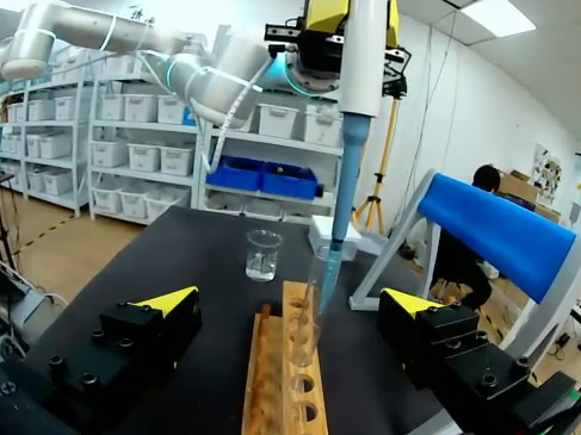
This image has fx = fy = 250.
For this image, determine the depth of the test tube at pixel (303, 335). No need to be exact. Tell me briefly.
205mm or so.
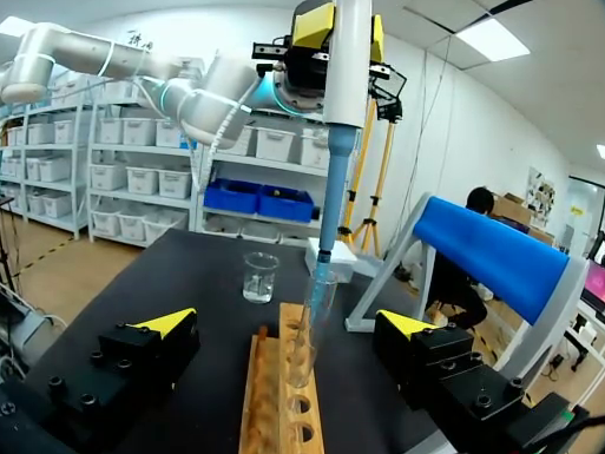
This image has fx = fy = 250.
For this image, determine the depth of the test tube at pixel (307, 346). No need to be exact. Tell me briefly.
194mm or so.
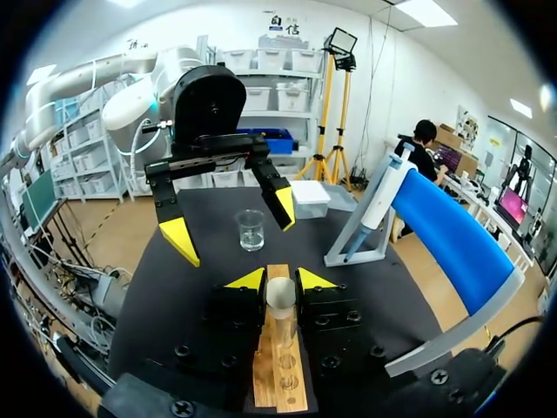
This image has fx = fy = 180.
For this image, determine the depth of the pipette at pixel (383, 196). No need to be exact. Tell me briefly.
243mm or so.
